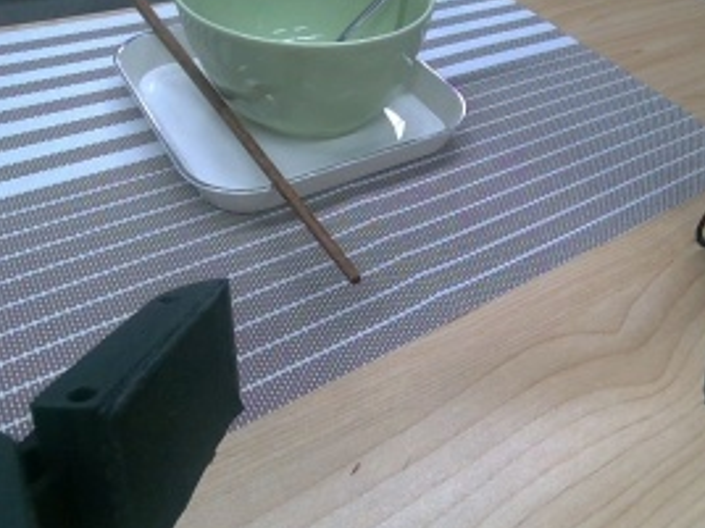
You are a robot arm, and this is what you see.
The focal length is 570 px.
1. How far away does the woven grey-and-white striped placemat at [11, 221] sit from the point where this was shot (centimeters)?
25.5 cm
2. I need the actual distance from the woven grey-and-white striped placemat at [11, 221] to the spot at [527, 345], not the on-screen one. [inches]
8.7 in
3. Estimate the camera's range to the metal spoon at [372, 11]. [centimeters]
29.9 cm
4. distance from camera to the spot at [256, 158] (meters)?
0.255 m
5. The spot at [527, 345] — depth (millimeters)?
221 mm
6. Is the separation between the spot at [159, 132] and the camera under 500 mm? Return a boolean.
true
